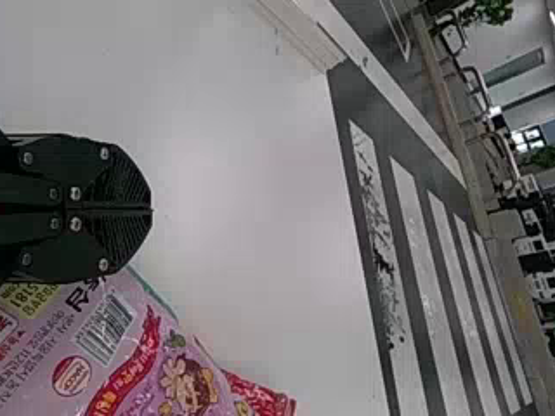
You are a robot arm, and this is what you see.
Input: Okay, the point at (x=372, y=273) versus the point at (x=372, y=68): which one's closer to the camera?
A) the point at (x=372, y=273) B) the point at (x=372, y=68)
Output: A
Input: How far is the point at (x=217, y=148) from me, looking through this camera? No need to be exact.
Output: 0.4 meters
Input: Looking at this photo, what's the depth of the point at (x=318, y=255)?
A) 0.4 meters B) 0.2 meters C) 0.3 meters
Output: A
Input: With the point at (x=181, y=323) as zero, what's the depth of the point at (x=406, y=215)?
A) 2.9 meters B) 1.6 meters
Output: A
Input: Length of the straight line joining the point at (x=406, y=215) and the point at (x=181, y=323)?
A) 1.9 meters B) 3.2 meters
Output: B
Input: Checking: how far is the point at (x=446, y=85) from my camera right now?
A) 10.2 meters B) 6.9 meters
Output: B
Input: How far does the point at (x=446, y=85) sit from the point at (x=318, y=255)?
A) 4.0 meters B) 7.5 meters C) 14.1 meters D) 2.1 meters
Output: B
